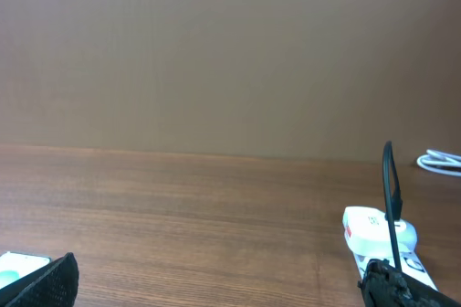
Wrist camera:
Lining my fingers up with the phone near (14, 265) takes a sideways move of 24.2 cm to the left.
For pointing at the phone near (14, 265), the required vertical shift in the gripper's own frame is down.
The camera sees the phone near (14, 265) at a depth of 34.1 cm.
